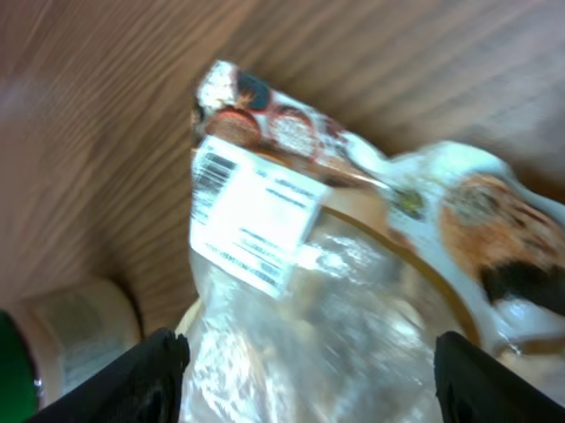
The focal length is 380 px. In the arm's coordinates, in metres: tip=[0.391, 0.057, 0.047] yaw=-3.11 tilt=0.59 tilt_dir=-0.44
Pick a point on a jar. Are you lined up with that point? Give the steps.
Jar: pixel (27, 348)
Going straight down, the gripper lands at: (358, 313)
Gap right in the picture ≈ -0.175 m
Gap up in the picture ≈ -0.053 m
Picture right, in the arm's axes = (cos(yaw), sin(yaw)) = (cos(-3.11), sin(-3.11)) = (-1.000, -0.032)
Picture up, in the arm's axes = (-sin(yaw), cos(yaw)) = (0.032, -1.000)
Move = gap right · picture right + gap up · picture up = -0.175 · (-1.000, -0.032) + (-0.053) · (0.032, -1.000) = (0.173, 0.059) m
New position = tip + move = (0.391, 0.057) + (0.173, 0.059) = (0.564, 0.116) m
Length of the move = √(0.173² + 0.059²) = 0.183 m
Lined up (within 0.02 m)? 0.183 ≥ 0.02, so no
